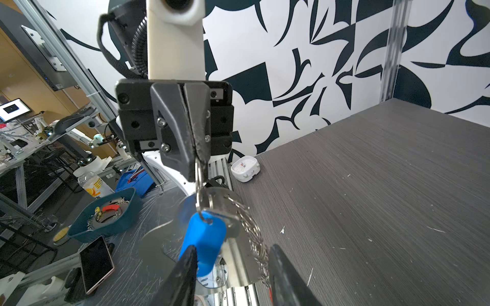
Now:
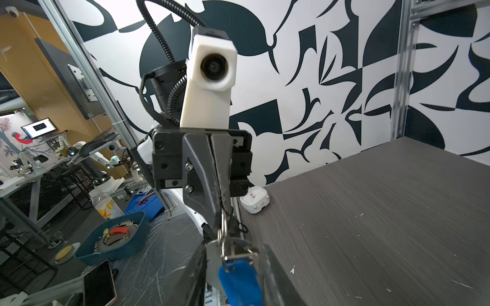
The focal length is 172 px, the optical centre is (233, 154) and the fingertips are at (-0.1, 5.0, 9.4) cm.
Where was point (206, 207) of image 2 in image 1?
[181, 159]
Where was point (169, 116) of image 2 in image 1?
[138, 71]
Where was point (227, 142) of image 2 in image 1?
[203, 91]
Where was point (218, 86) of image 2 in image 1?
[184, 19]
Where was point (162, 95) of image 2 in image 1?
[126, 44]
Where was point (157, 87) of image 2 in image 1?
[120, 34]
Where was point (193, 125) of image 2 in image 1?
[163, 77]
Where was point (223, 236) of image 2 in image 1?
[198, 186]
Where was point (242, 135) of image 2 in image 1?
[222, 87]
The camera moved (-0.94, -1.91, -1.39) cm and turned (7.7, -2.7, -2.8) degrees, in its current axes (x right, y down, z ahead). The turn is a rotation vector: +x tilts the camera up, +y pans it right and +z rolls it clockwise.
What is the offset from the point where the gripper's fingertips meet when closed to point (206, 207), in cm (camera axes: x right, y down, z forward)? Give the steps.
In image 1: (181, 159)
Lens distortion: small, but non-square pixels can throw off triangulation
Estimated depth ≈ 13.3 cm
Right of the camera ≈ -2.1 cm
Down from the camera ≈ 3.8 cm
From the fingertips = (right, down, depth) - fingertips = (-2.1, 3.8, 13.3) - (-0.1, 5.0, 9.4) = (-2.0, -1.2, 3.9) cm
Between the fingers? no
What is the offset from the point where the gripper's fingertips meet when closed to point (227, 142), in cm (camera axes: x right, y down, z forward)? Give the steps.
In image 1: (203, 91)
Lens distortion: small, but non-square pixels can throw off triangulation
Estimated depth ≈ 15.3 cm
Right of the camera = (x - centre x) * depth / focal length = (227 - 233) * 15.3 / 172 = -0.5 cm
Down from the camera = (y - centre y) * depth / focal length = (142 - 154) * 15.3 / 172 = -1.1 cm
From the fingertips = (right, down, depth) - fingertips = (-0.5, -1.1, 15.3) - (-0.1, 5.0, 9.4) = (-0.4, -6.1, 5.9) cm
Between the fingers? no
